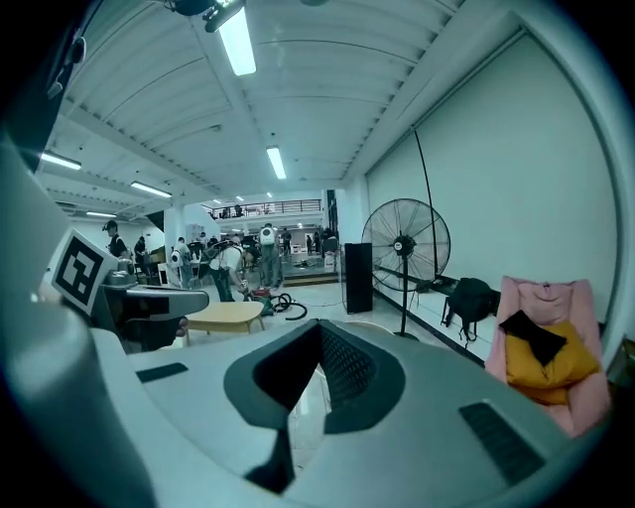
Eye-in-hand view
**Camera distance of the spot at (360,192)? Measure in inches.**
Maybe 128.3 inches.

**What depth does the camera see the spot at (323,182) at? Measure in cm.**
The spot at (323,182) sits about 422.8 centimeters away.

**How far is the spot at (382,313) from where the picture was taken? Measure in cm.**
205.7 centimeters or so.

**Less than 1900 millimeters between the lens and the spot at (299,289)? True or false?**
False

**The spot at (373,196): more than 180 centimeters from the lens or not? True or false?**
True

